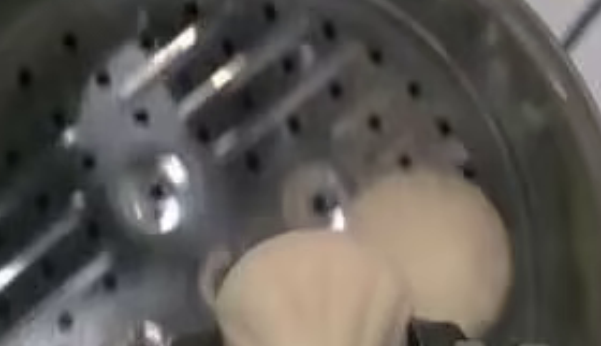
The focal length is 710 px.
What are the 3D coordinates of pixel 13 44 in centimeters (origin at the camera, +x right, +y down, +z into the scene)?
(-11.7, -5.3, 28.6)

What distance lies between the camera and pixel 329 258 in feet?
0.770

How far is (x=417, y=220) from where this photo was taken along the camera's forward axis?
28.7 centimetres

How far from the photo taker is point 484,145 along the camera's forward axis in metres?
0.313

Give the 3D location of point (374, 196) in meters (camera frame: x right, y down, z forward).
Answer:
(0.031, 0.010, 0.300)

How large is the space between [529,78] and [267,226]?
124 mm

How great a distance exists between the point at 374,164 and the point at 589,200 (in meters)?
0.090

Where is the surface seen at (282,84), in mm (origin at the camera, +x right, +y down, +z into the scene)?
(-8, -39, 314)

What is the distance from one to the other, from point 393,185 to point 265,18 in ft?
0.305

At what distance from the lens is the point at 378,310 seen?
0.229 metres

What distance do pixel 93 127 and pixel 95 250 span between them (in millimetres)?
52

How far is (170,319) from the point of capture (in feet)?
0.999

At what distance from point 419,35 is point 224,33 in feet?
0.279

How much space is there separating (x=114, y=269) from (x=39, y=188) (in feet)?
0.154

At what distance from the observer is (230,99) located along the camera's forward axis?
1.020 feet

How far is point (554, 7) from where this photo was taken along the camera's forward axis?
496 millimetres

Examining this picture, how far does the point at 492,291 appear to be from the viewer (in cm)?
28.4

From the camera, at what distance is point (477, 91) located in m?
0.302
